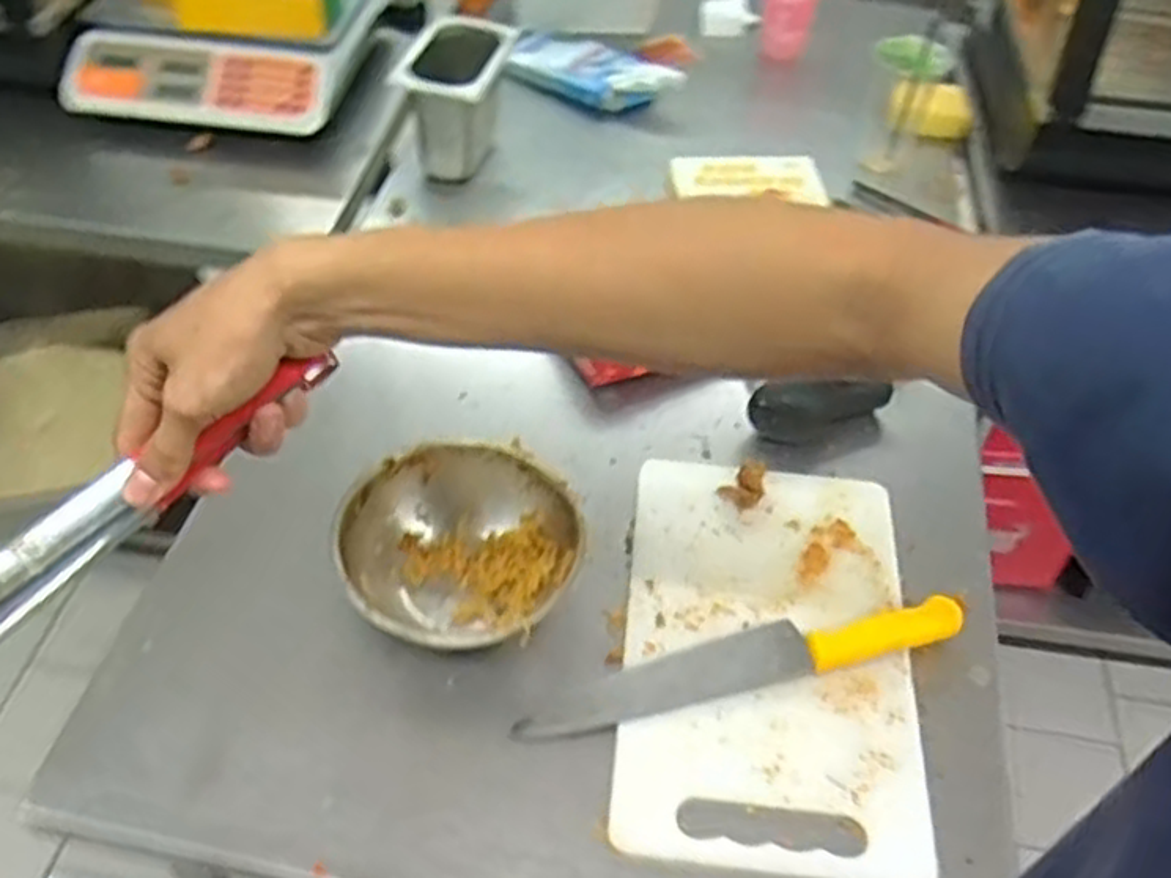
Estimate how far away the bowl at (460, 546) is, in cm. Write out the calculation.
Edges: (333, 546), (583, 546)
Actual size across the line of sight ≈ 20.6 cm
Size in pixels = 583 - 333 = 250 px
Focal length ≈ 1000 px
Distance from the camera = focal length × actual size / size in pixels = 1000 × 20.6 / 250 = 82.4 cm
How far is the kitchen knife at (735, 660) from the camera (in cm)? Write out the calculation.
Edges: (519, 720), (963, 605)
Actual size across the line of sight ≈ 36.4 cm
Size in pixels = √((963 - 519)² + (720 - 605)²) = 459 px
Distance from the camera = focal length × actual size / size in pixels = 1000 × 36.4 / 459 = 79.3 cm
